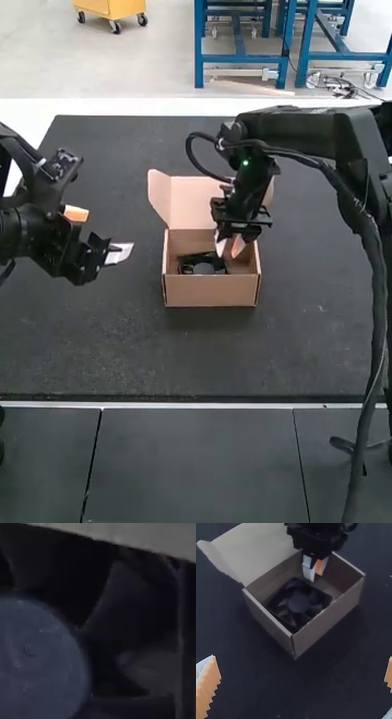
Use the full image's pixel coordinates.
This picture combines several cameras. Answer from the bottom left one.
the fan at (17, 662) depth value (millimetres) = 155
range to pixel (79, 567) (millimetres) = 145
pixel (45, 688) camera depth (millimetres) = 155
pixel (99, 579) / the fan at (17, 662) distance (millimetres) = 34
3D distance between pixel (5, 605) and pixel (45, 688) (millimetres) = 27
distance pixel (37, 661) to pixel (79, 567) (millimetres) = 29
